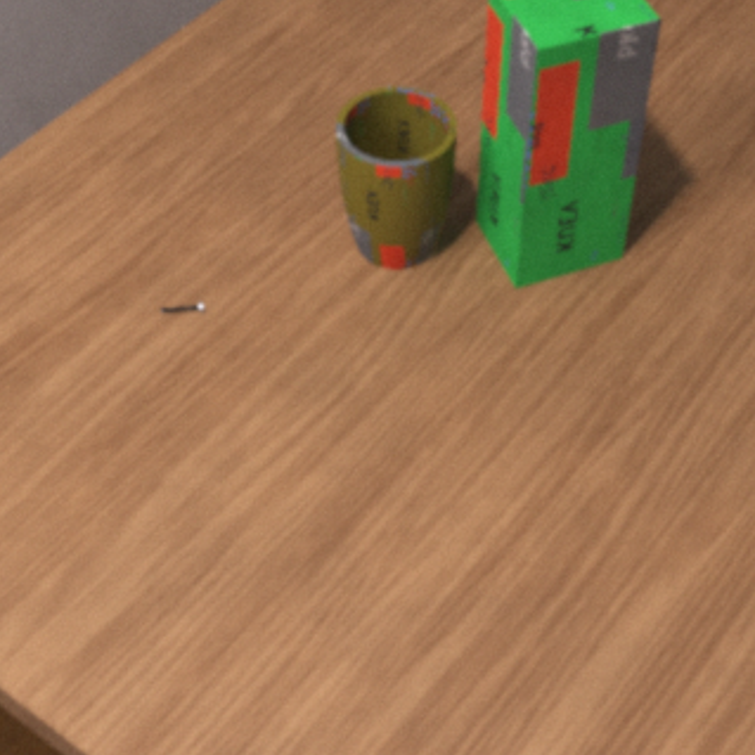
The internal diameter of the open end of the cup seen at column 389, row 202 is 0.057 meters.
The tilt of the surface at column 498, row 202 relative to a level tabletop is 90 degrees.
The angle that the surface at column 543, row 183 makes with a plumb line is 0 degrees.
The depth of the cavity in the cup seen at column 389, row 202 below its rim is 0.086 meters.
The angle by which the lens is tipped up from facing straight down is 39 degrees.
